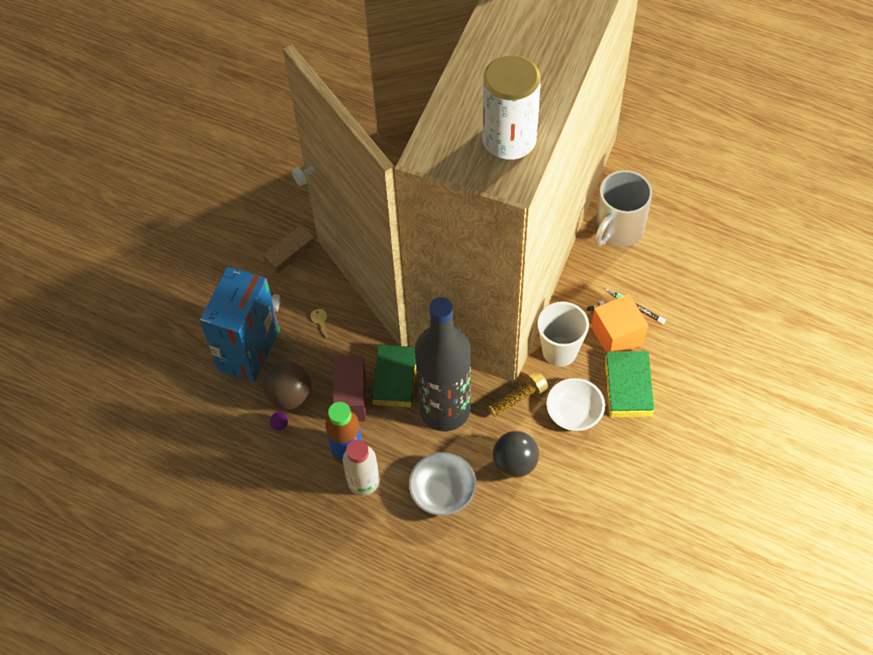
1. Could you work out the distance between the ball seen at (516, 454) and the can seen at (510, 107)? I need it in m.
approximately 0.55 m
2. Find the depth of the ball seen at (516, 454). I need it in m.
approximately 1.85 m
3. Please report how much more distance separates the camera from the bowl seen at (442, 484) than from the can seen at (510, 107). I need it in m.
approximately 0.38 m
